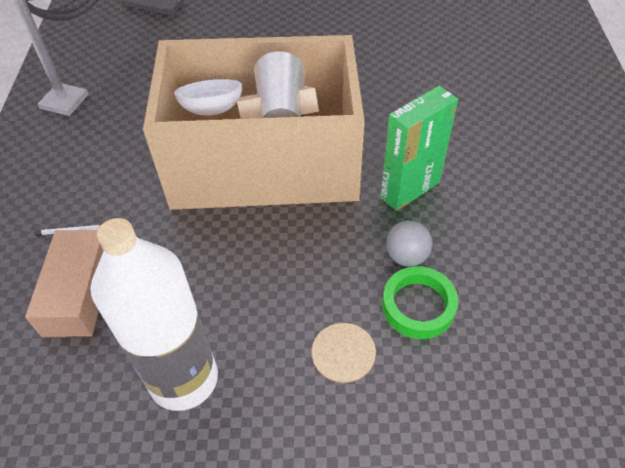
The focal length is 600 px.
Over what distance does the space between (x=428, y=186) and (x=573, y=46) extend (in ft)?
1.716

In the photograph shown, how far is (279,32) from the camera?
1.235m

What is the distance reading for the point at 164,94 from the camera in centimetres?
89.6

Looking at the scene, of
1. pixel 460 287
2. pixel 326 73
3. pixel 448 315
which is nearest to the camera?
pixel 448 315

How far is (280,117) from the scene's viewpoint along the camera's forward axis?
33.68 inches

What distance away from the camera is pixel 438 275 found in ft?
2.751

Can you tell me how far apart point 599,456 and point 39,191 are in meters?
0.897

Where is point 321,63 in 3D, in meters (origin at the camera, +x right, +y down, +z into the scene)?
(0.015, -0.276, 0.967)

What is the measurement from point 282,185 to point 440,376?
0.369m

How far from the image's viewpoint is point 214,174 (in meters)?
0.893

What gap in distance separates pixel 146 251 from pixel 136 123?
22.75 inches

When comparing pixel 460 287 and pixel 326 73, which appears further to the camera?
pixel 326 73

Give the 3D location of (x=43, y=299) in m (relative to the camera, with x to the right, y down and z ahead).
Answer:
(-0.348, 0.085, 0.793)

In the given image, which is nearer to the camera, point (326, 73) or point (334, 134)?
point (334, 134)

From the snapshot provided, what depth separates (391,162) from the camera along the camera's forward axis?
879 mm

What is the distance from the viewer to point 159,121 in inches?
33.73

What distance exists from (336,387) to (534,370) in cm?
26.3

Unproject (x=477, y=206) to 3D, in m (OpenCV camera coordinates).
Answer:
(0.264, -0.045, 0.945)

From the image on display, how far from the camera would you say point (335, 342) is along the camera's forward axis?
0.801m

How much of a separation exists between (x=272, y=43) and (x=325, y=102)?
5.81 inches

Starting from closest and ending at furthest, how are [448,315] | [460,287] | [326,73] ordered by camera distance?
[448,315] → [460,287] → [326,73]

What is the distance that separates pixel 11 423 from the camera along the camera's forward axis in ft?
2.465

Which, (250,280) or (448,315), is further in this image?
(250,280)
